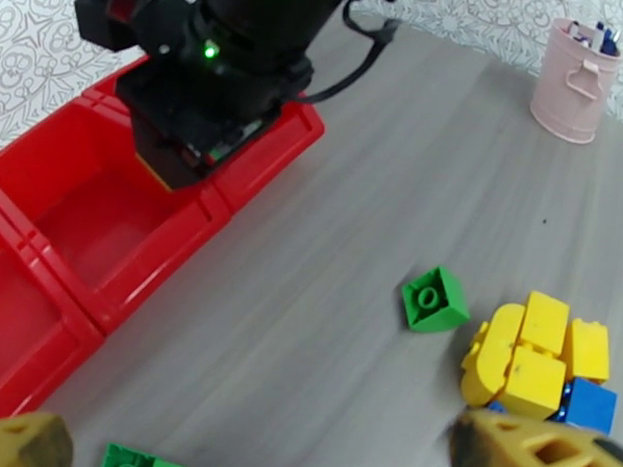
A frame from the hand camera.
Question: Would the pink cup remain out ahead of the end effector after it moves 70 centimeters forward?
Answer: No.

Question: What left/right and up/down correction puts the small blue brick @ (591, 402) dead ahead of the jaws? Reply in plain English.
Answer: 19.9 centimeters to the right and 8.4 centimeters down in the gripper's frame.

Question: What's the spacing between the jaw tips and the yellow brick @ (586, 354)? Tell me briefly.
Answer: I estimate 23.2 centimeters.

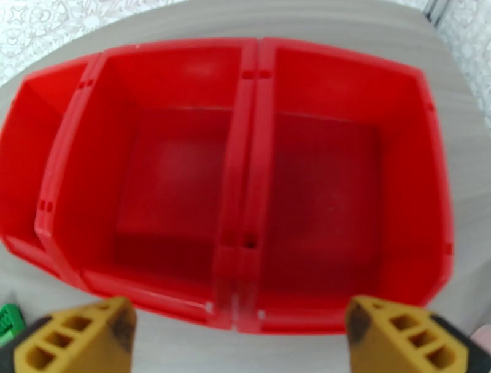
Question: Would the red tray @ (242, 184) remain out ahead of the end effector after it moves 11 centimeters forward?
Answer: No.

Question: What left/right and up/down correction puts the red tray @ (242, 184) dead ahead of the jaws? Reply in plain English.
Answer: 0.3 centimeters to the left and 3.3 centimeters up in the gripper's frame.

